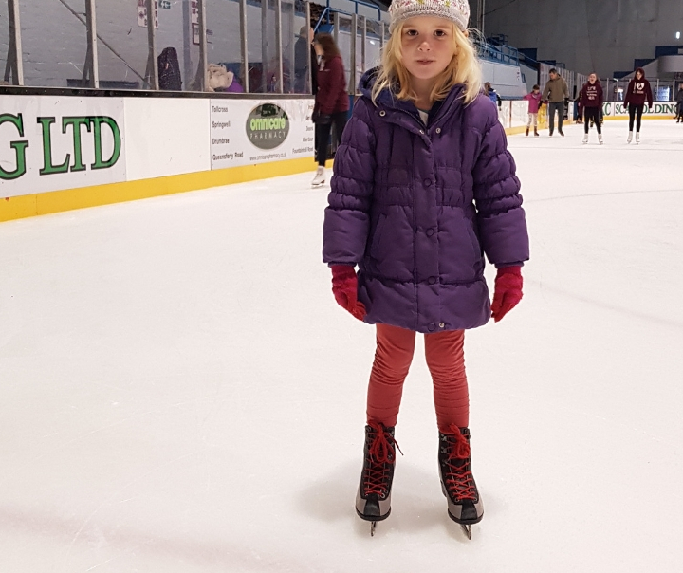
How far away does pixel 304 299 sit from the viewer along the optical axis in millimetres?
3027

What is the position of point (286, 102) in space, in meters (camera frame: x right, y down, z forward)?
(-0.62, -2.10, 8.66)

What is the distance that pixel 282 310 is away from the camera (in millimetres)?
2844

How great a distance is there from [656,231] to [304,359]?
2.92 m

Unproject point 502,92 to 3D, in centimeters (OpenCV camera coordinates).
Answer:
(428, -516, 2004)

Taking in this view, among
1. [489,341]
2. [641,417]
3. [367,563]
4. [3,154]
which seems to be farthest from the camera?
[3,154]

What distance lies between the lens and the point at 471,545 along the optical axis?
1362 mm

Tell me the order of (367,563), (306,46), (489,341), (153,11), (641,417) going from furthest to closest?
(306,46) → (153,11) → (489,341) → (641,417) → (367,563)

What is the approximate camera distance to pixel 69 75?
5.81 metres

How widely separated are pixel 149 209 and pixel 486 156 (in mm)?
4549

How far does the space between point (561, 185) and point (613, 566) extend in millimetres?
5890

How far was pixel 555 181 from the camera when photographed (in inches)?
281

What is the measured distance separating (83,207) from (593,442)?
4617 millimetres

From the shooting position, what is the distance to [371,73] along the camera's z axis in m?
1.36

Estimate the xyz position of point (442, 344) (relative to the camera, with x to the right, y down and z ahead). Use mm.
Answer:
(191, 110, 1436)

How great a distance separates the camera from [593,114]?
13.0 meters

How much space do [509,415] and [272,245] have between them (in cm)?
243

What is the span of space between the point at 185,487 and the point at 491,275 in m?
2.17

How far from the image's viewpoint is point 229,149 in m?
7.49

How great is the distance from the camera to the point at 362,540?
4.54 feet

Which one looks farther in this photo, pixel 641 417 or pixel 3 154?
pixel 3 154

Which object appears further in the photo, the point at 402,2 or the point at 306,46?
the point at 306,46

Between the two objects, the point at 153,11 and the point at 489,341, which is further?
the point at 153,11
